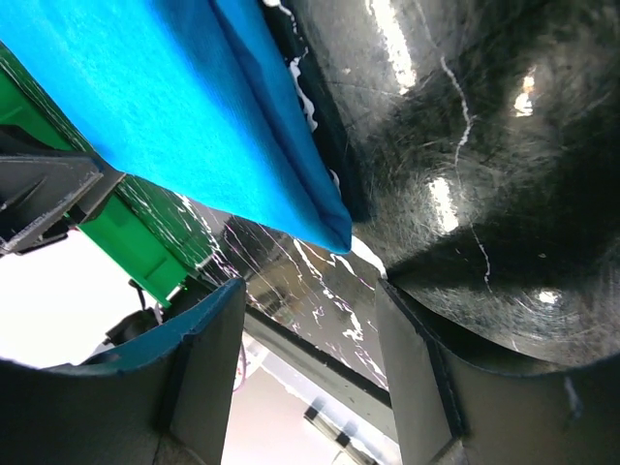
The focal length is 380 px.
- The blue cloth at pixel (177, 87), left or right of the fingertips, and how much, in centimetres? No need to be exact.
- About 4 centimetres to the left.
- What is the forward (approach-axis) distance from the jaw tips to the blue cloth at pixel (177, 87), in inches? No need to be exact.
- 1 inch forward.
